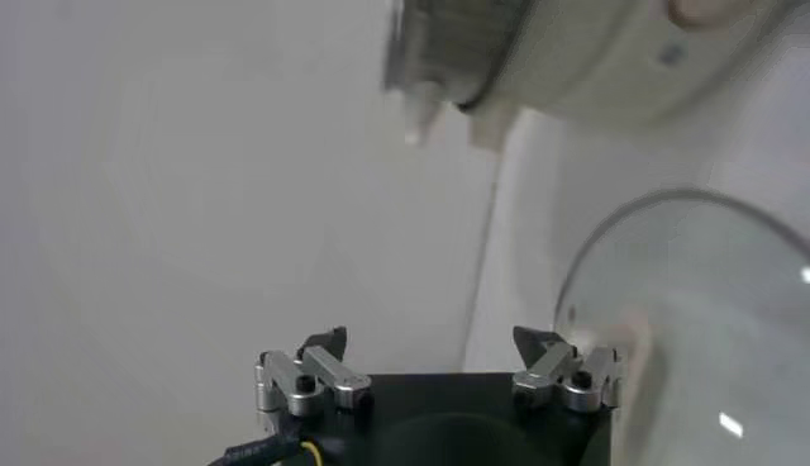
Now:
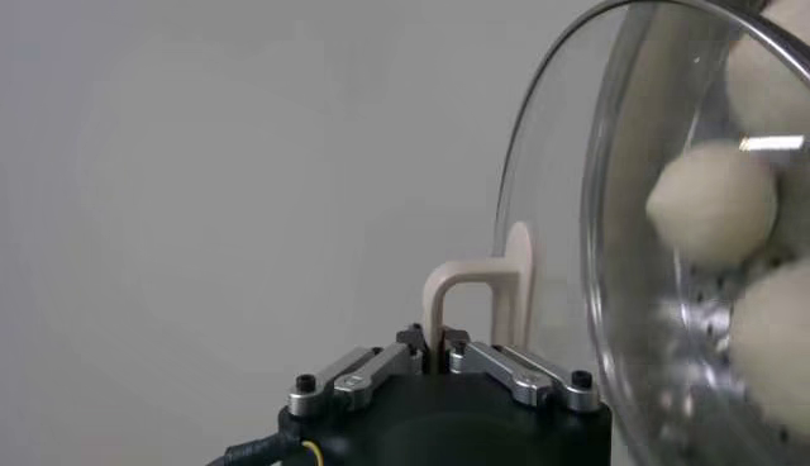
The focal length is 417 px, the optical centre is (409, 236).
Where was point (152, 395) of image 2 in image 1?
out of view
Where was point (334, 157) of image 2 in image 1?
out of view
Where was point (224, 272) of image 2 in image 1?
[84, 76]
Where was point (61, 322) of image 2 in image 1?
out of view
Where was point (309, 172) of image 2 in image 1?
out of view
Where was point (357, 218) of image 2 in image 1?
[225, 40]
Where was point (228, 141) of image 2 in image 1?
out of view
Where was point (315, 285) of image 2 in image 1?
[179, 100]
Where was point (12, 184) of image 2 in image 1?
out of view
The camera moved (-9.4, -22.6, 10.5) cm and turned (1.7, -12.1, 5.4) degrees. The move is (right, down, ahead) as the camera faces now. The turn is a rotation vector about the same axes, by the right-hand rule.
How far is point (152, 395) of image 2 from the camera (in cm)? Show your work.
In image 1: out of view, so can't triangulate
Depth by eye ≈ 63.0 cm
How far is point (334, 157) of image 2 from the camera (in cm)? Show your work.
In image 1: out of view, so can't triangulate
Depth by eye ≈ 54.9 cm
